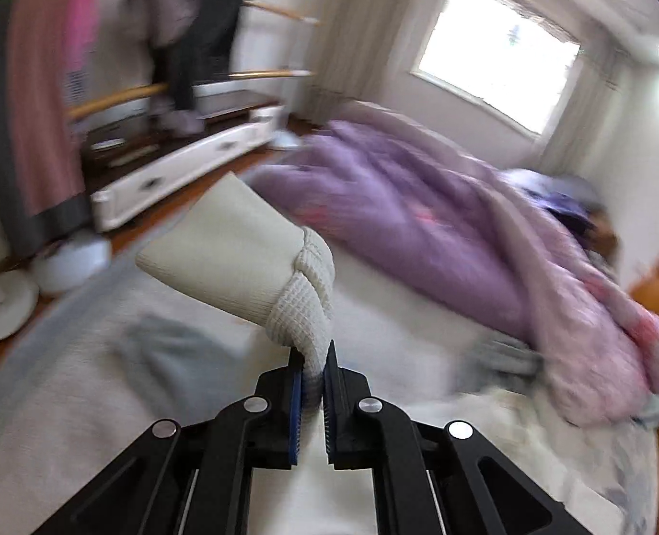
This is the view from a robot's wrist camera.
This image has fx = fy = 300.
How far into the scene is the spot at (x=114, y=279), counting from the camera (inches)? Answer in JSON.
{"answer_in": 13.8}
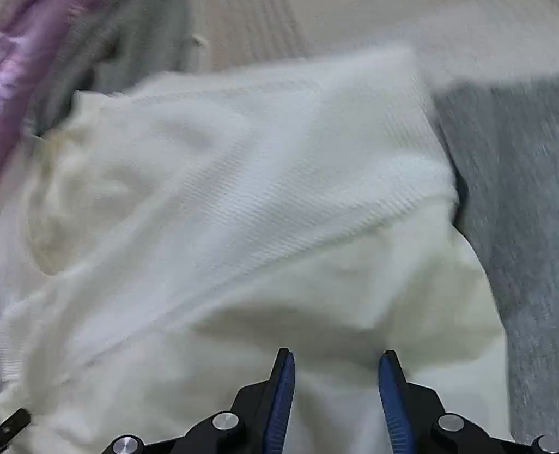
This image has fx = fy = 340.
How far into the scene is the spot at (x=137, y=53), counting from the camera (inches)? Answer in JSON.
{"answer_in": 10.6}
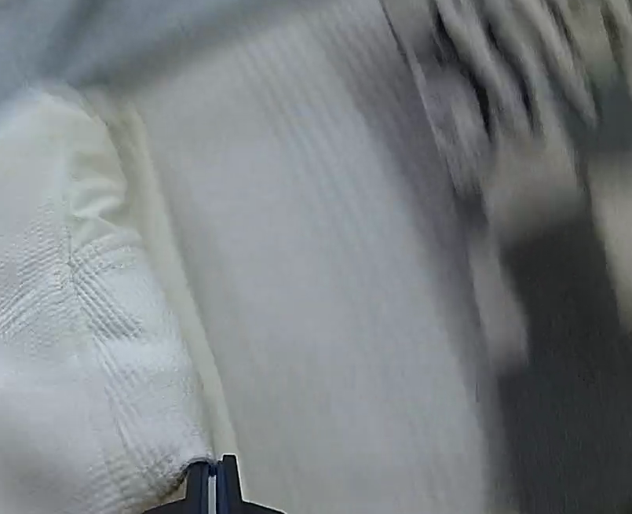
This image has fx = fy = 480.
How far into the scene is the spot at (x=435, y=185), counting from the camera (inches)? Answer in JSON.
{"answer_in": 9.5}
